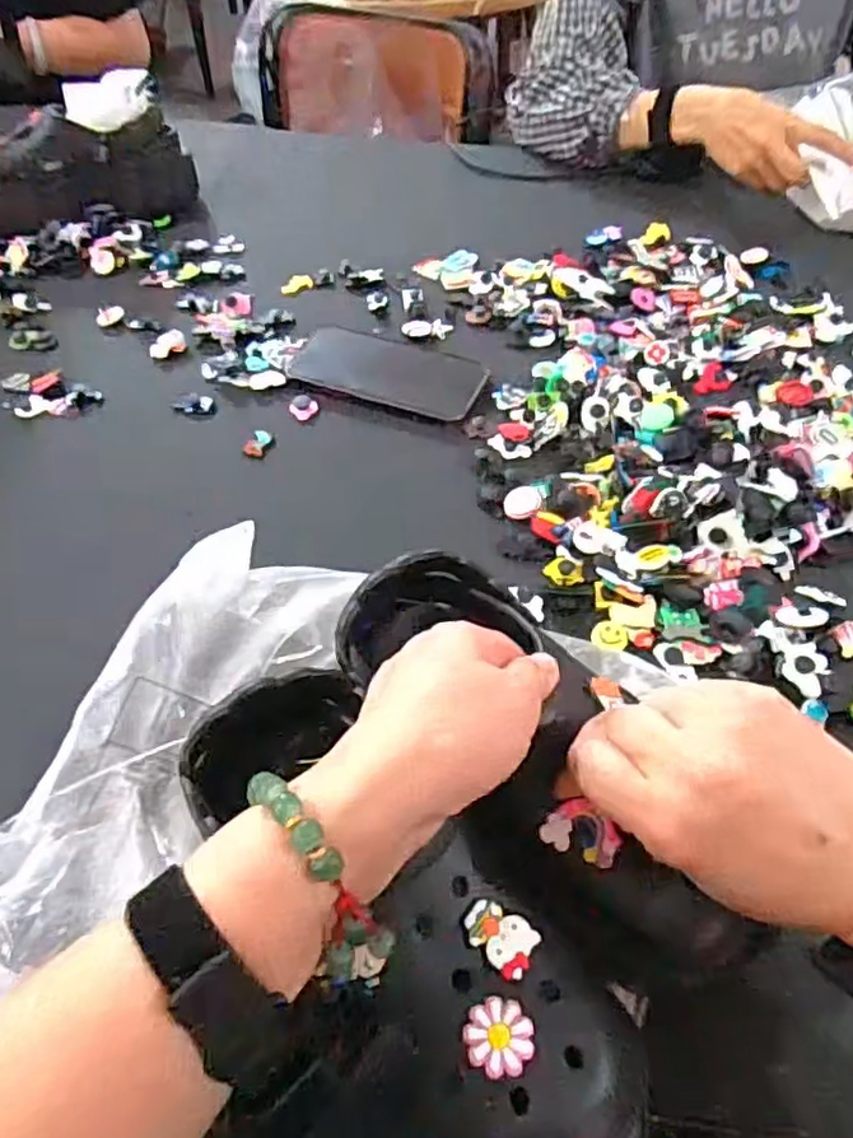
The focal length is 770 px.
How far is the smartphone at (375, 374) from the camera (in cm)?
64.9
